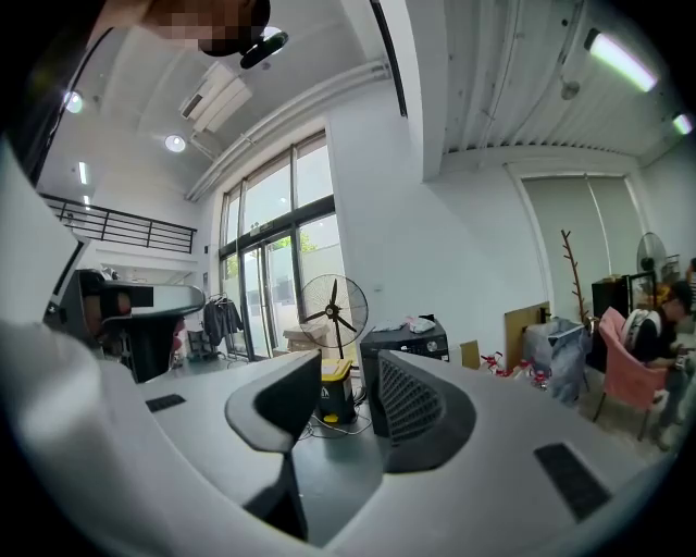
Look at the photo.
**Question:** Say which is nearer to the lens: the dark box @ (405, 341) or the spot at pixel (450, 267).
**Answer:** The dark box @ (405, 341).

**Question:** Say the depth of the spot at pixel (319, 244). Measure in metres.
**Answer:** About 3.34 meters.

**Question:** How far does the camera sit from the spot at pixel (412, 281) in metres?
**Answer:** About 2.20 meters.

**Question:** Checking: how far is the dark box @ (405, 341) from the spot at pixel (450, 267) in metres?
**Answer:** About 1.34 meters.

